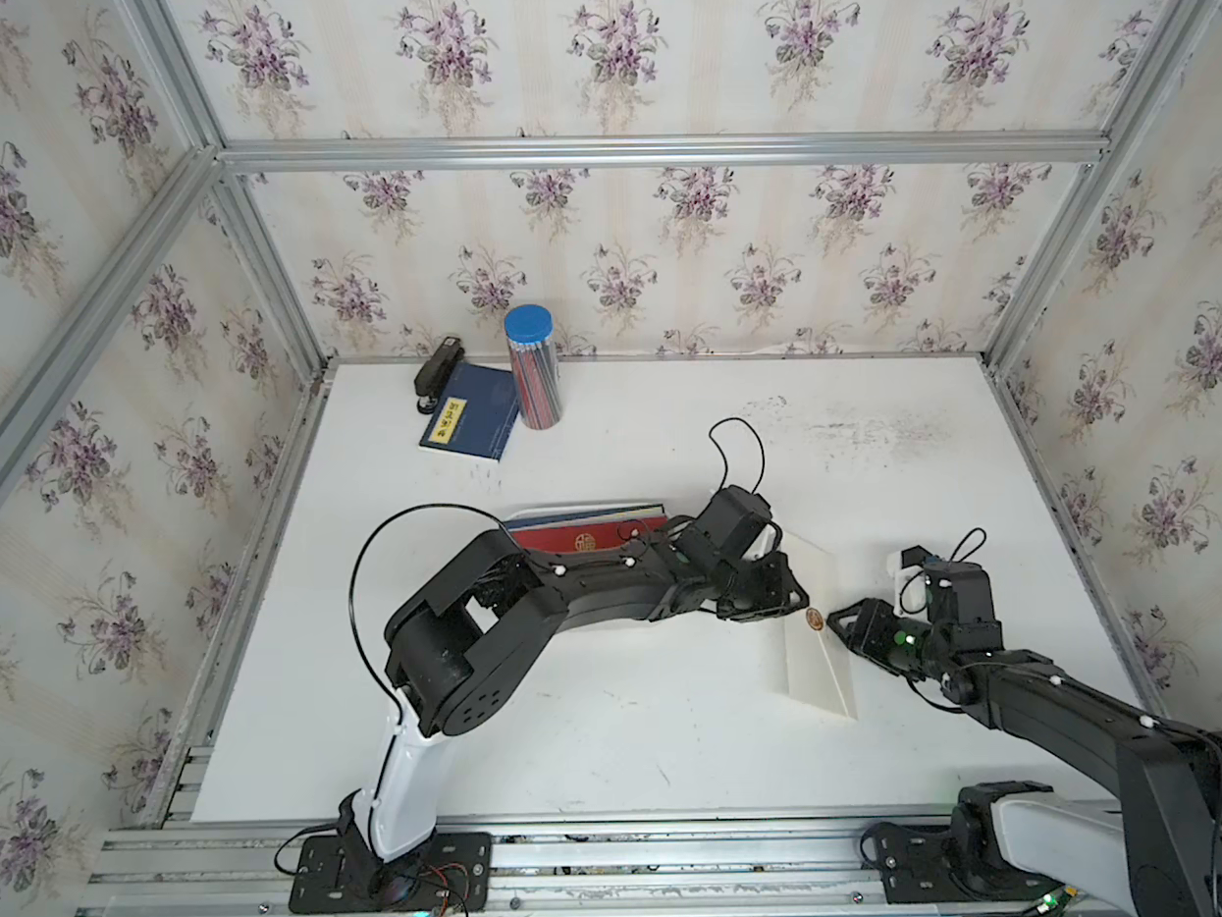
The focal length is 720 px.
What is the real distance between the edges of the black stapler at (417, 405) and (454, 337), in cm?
14.5
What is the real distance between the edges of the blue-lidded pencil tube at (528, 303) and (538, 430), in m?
0.208
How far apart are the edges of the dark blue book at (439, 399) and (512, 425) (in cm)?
13.1
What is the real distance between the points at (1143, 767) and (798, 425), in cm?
74.8
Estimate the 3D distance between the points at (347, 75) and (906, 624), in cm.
95.0
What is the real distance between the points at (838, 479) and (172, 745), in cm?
96.0
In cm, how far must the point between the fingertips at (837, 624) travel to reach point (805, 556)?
10.3
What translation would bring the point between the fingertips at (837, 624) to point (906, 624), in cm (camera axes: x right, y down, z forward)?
4.5, -3.1, -11.2
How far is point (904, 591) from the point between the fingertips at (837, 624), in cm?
13.2
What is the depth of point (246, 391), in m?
1.087
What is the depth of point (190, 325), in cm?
94.6
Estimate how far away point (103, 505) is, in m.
0.789
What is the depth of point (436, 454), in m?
1.110
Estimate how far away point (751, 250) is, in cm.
113.0
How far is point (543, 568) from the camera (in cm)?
55.3
